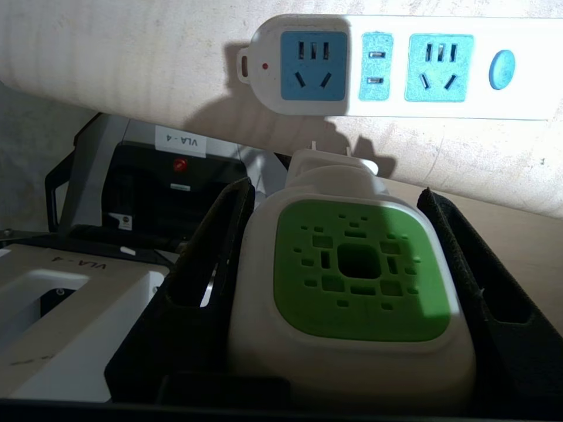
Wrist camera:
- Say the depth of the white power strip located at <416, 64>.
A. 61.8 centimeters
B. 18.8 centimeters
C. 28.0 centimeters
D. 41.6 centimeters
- B
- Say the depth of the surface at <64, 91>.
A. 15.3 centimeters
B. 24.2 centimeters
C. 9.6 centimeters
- B
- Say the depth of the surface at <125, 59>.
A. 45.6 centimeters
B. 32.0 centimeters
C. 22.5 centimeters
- C
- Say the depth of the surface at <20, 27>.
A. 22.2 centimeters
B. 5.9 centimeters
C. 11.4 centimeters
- A
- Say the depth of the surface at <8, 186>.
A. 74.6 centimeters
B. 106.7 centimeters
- B
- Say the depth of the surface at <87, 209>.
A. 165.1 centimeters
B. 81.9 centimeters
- B
